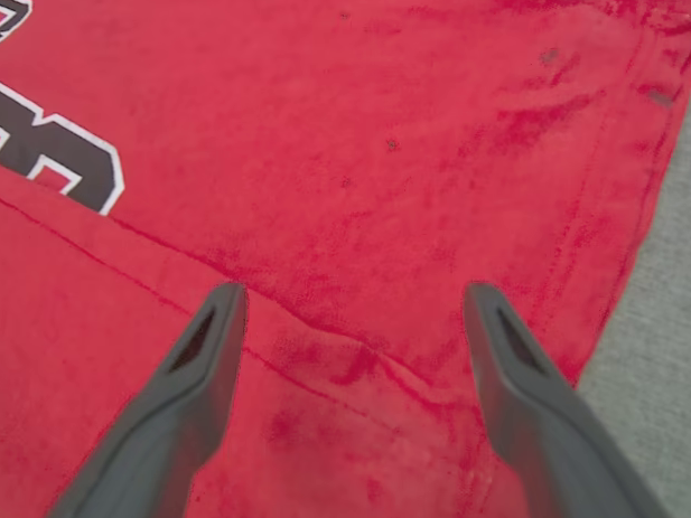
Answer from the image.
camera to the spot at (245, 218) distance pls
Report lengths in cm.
16.7 cm.
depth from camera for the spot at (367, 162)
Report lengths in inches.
6.8 in.
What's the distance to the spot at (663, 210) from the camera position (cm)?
16.2 cm.
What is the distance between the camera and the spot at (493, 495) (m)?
0.132 m.
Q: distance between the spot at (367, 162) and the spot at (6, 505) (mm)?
139 mm.
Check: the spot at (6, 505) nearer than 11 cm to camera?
No.
